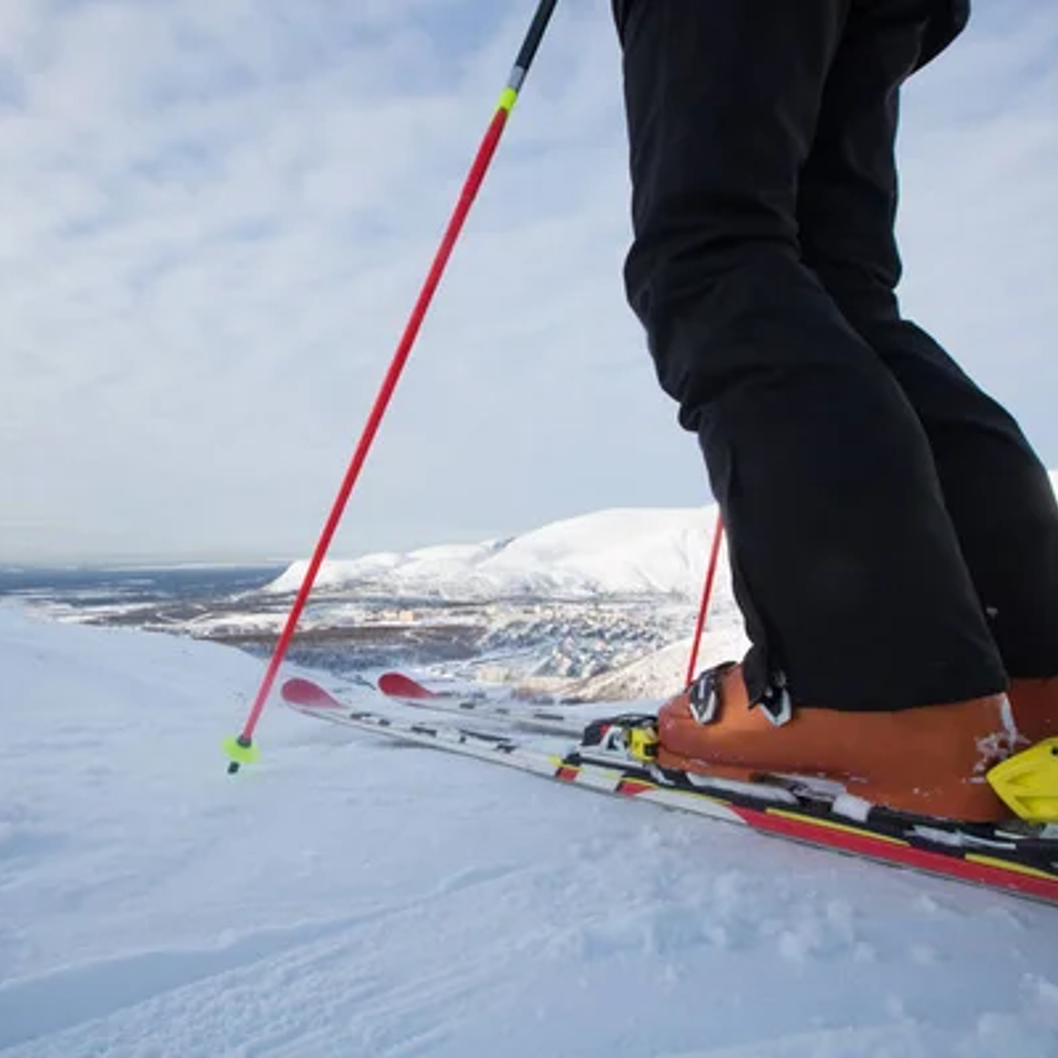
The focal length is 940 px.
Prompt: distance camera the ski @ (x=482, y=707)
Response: about 128.6 centimetres

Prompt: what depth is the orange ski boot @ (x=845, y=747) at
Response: about 67.6 centimetres

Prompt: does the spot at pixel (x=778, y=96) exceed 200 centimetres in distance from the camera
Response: no

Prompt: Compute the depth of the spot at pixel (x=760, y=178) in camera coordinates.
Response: about 70.5 centimetres

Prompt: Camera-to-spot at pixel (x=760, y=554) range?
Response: about 67.4 centimetres

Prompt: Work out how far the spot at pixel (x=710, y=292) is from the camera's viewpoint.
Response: about 71.0 centimetres

